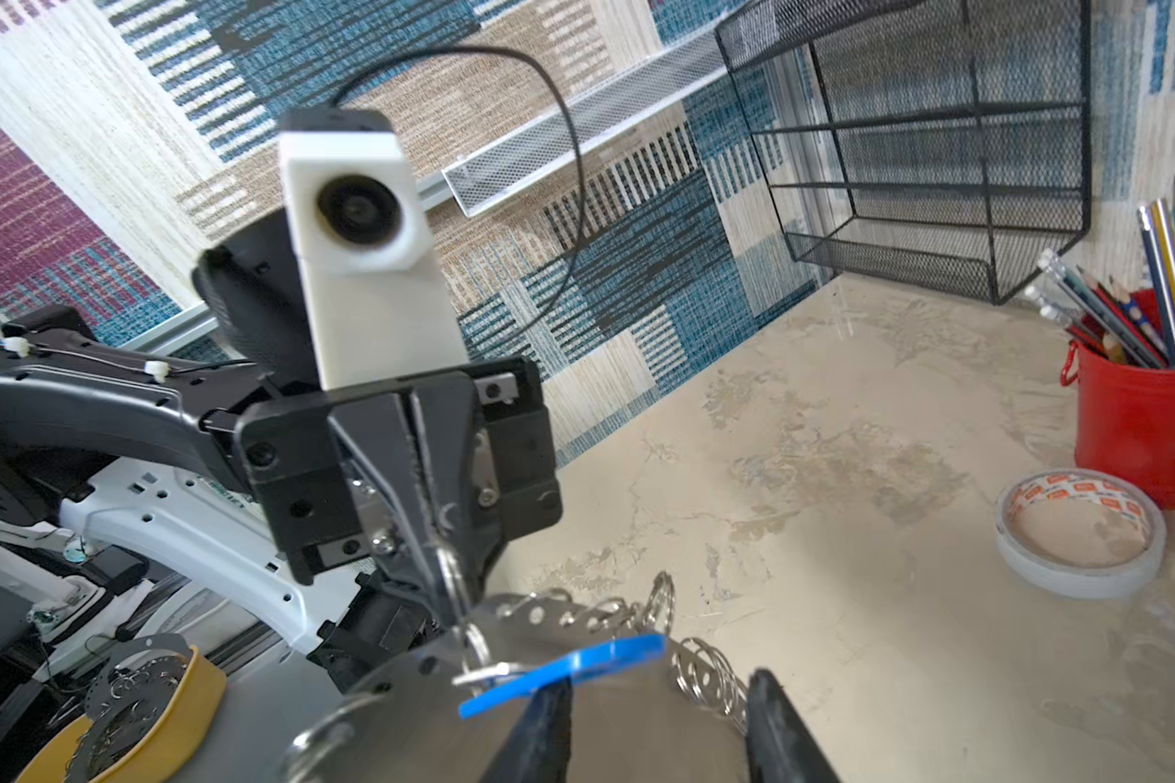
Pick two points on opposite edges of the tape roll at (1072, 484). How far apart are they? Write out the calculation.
Real span ≈ 9.4 cm
Edge pixels: (1081, 469), (1081, 598)
Span in the image = 598 - 469 = 129 px
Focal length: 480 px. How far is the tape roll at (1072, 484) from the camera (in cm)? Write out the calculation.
Distance from the camera = focal length * real span / span in the image = 480 * 9.4 / 129 = 35.0 cm
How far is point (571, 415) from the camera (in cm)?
80.0
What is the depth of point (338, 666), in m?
0.411
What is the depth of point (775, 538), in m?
0.469
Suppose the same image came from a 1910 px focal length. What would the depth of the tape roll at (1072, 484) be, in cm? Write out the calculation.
Distance from the camera = focal length * real span / span in the image = 1910 * 9.4 / 129 = 139.2 cm
